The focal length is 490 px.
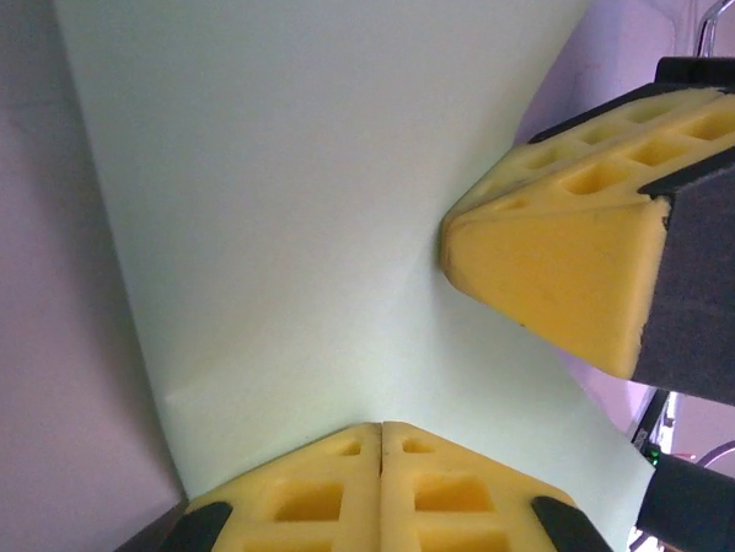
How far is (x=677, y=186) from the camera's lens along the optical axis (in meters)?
0.073

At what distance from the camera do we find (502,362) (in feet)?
0.459

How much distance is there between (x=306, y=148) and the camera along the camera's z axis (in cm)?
7.0

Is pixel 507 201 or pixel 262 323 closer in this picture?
pixel 262 323

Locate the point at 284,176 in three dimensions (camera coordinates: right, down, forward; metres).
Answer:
(-0.012, -0.014, 0.068)

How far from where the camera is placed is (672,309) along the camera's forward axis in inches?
3.19

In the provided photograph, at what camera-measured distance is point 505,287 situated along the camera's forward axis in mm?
93

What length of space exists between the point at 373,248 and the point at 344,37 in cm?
3.4

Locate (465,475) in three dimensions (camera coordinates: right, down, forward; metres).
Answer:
(0.014, 0.029, 0.071)

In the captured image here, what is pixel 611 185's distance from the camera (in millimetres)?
87

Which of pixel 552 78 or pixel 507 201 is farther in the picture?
pixel 552 78

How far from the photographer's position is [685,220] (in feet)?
0.243

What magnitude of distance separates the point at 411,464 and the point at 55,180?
0.195 feet

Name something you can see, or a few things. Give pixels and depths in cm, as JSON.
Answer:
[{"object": "paper", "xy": [323, 196], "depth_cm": 7.4}]

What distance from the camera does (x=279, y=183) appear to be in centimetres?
6.8

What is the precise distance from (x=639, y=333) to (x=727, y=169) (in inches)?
1.16

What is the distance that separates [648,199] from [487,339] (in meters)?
0.064

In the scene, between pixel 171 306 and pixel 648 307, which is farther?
pixel 648 307
